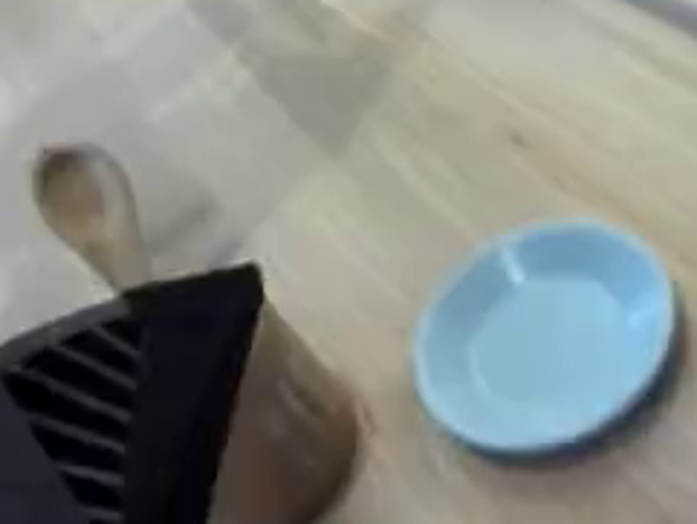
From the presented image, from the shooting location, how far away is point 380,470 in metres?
0.31

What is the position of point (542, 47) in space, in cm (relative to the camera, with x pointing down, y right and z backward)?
(-8.3, 7.5, -40.0)

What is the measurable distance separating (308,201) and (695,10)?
0.521 feet

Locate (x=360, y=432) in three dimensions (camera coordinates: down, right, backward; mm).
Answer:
(50, 4, -320)

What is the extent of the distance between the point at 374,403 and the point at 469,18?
18.4 centimetres

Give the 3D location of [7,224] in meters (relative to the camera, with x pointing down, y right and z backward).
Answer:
(-0.017, -0.145, -0.483)

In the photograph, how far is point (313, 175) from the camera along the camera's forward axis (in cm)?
41.1

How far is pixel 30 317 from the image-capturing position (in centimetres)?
43.1

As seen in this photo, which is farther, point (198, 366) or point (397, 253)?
point (397, 253)

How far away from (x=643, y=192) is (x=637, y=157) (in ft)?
0.06

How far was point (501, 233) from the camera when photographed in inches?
13.60

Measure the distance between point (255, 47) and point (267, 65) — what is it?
0.068ft

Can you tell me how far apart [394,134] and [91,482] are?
0.28m

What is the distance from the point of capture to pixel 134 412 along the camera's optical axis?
0.490ft

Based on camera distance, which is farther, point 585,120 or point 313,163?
point 313,163

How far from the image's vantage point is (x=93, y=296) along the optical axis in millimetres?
420

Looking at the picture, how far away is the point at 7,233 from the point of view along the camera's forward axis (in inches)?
18.79

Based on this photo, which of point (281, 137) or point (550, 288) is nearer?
point (550, 288)

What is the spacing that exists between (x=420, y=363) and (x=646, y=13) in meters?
0.17

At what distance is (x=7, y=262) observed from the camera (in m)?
0.46

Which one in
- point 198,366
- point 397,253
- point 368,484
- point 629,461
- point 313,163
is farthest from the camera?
point 313,163

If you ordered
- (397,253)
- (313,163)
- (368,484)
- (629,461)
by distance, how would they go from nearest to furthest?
(629,461)
(368,484)
(397,253)
(313,163)

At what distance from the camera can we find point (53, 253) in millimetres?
452
